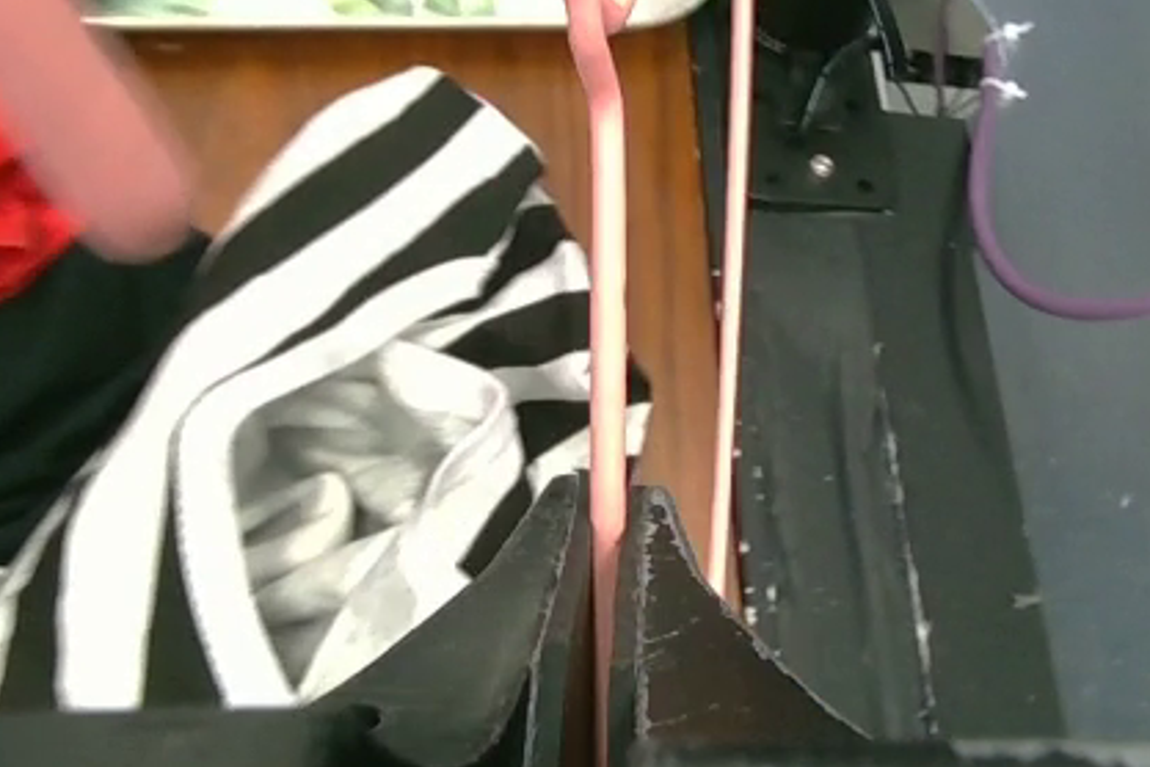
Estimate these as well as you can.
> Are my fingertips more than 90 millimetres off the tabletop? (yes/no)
yes
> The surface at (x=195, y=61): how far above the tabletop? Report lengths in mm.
0 millimetres
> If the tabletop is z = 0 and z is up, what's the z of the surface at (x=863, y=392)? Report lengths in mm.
0 millimetres
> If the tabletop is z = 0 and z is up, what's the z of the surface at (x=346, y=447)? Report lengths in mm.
38 millimetres
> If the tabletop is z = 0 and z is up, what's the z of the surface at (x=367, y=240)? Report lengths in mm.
64 millimetres
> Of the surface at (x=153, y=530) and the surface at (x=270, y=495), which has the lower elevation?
the surface at (x=270, y=495)
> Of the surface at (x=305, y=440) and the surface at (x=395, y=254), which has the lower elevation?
the surface at (x=305, y=440)
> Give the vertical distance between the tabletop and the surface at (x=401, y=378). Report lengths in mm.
61 millimetres
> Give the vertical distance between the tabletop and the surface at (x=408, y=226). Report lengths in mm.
60 millimetres
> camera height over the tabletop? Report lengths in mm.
351 millimetres
